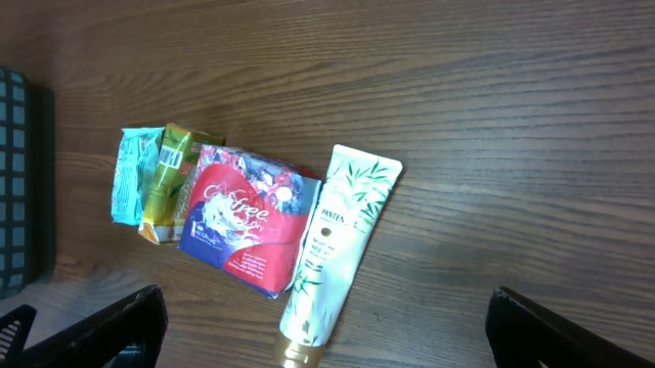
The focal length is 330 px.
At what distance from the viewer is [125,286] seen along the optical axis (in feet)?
1.503

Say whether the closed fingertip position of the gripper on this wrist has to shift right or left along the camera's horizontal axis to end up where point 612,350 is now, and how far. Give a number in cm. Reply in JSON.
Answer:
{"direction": "right", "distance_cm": 5.2}

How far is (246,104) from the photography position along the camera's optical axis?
1.298 ft

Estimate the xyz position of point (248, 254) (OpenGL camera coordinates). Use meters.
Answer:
(-0.071, -0.067, -0.309)

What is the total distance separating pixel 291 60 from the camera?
14.79 inches

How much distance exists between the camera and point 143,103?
1.534 feet

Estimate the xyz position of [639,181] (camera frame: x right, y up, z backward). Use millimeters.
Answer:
(236, 1, -246)

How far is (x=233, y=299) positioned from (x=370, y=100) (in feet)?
0.888

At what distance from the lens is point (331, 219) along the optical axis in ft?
1.001

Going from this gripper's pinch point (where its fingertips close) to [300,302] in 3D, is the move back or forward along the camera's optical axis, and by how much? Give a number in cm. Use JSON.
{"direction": "forward", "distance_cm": 20.5}

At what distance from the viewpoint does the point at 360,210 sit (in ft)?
0.984

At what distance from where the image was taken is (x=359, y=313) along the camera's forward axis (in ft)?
1.066

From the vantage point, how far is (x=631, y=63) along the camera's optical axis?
0.253 metres

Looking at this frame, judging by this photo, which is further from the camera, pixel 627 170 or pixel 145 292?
pixel 627 170

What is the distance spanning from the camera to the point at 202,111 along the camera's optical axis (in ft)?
1.387

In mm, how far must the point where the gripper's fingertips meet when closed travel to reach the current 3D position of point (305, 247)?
222

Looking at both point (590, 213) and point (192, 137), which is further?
point (192, 137)

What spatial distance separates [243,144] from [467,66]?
0.252m

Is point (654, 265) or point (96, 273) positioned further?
point (96, 273)

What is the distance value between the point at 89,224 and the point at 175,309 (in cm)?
20.7

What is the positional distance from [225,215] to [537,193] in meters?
0.270

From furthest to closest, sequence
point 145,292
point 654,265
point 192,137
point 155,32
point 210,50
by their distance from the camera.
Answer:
point 155,32 > point 210,50 > point 192,137 > point 654,265 > point 145,292

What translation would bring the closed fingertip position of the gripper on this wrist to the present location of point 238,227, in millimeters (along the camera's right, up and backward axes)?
(-79, -6, -211)

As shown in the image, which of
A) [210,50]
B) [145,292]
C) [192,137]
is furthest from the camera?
[210,50]

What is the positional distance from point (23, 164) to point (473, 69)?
622 millimetres

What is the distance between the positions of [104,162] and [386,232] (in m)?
0.432

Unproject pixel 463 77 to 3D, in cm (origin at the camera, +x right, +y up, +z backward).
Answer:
(12.6, 9.6, -30.1)
